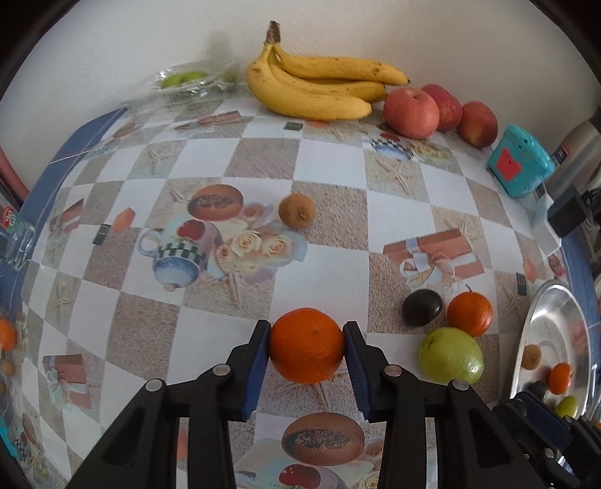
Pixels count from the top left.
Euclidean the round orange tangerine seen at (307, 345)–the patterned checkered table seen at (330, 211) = 4.5 inches
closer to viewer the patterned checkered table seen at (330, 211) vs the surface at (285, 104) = The patterned checkered table seen at (330, 211)
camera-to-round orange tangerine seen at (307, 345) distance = 4.1 inches
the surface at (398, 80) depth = 9.6 inches
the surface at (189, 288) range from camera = 6.1 inches
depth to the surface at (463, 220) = 7.5 inches
